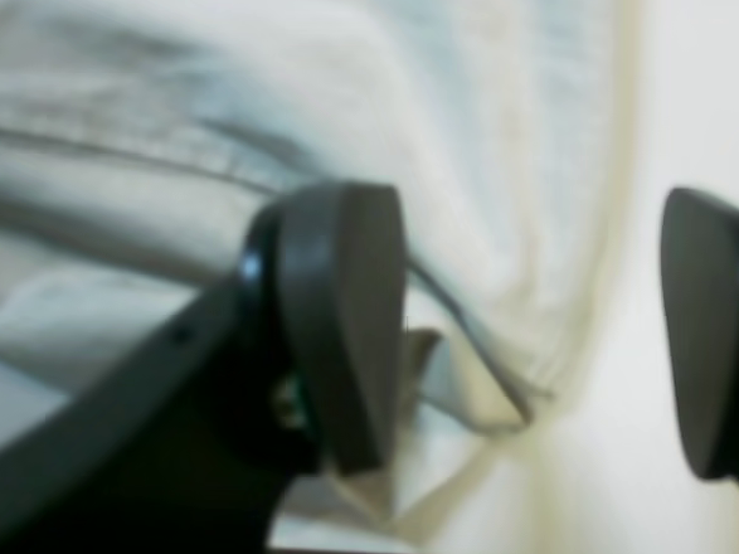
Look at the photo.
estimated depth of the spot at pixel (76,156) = 17 centimetres
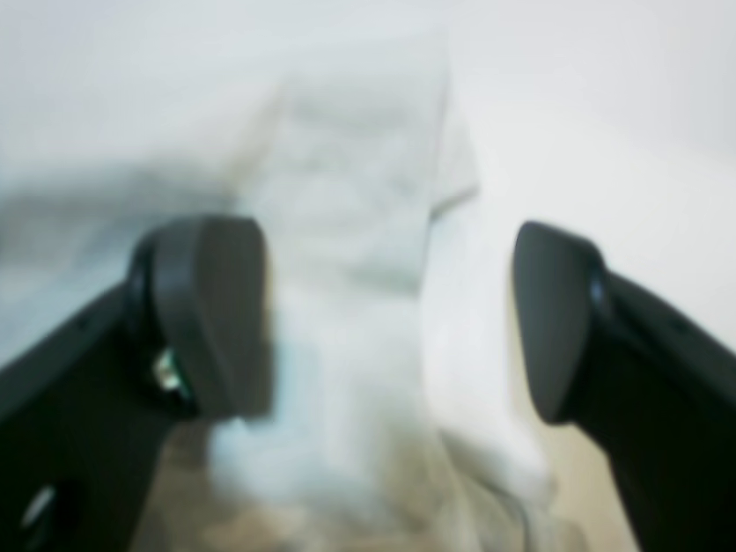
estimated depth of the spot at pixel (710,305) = 14 centimetres
